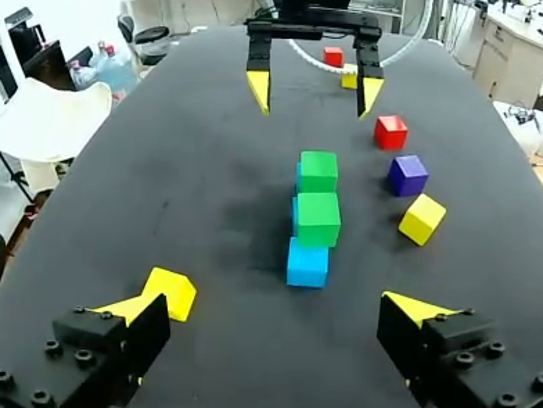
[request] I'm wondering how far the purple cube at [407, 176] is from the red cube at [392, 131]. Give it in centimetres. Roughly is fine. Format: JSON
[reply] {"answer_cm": 8}
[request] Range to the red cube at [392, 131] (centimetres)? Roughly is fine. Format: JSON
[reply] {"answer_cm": 32}
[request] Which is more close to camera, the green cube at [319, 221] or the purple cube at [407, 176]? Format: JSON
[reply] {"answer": "green cube"}
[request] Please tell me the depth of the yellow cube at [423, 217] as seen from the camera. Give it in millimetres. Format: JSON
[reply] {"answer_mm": 237}
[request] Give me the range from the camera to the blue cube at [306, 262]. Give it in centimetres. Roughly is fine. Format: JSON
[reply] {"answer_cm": 22}
